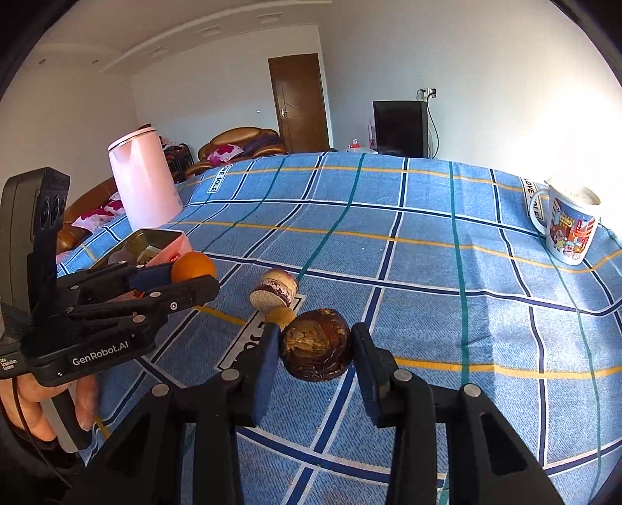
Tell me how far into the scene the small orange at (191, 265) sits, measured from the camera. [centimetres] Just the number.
15.3
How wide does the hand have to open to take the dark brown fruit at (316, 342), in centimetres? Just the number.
3.3
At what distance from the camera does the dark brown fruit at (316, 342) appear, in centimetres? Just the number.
10.5
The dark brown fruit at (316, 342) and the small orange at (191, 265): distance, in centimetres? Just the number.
10.6
